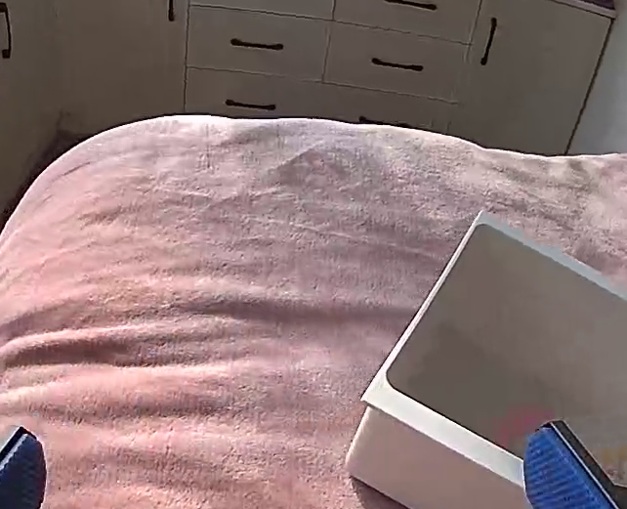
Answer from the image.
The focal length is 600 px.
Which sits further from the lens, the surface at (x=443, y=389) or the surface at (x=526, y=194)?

surface at (x=526, y=194)

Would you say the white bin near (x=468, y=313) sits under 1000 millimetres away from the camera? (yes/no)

yes

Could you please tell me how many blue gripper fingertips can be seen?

There are two blue gripper fingertips.

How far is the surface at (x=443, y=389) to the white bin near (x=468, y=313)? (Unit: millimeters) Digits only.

62

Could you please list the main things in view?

Pink blanket, white container, pale drawers and cabinets, dark handles, blue gripper fingertips.

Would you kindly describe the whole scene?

A soft pink blanket is spread over what looks like a bed, with a white open-topped container resting on it at the right. Pale cabinets and drawers with dark handles stand in the background. Two blue gripper fingertips reach in at the lower edges, and sunlight falls across the fabric.

